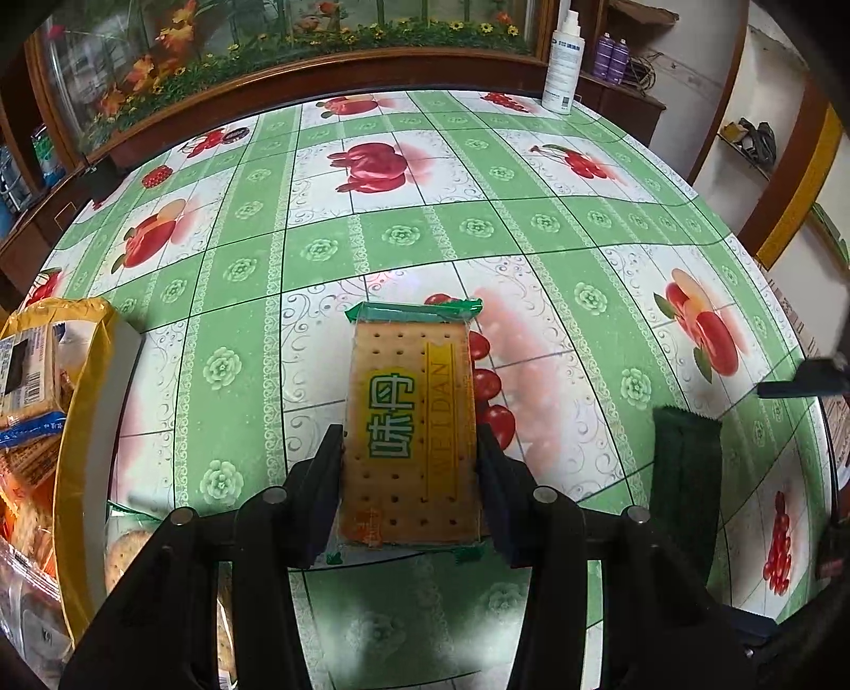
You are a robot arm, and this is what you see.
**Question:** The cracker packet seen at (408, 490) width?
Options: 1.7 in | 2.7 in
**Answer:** 1.7 in

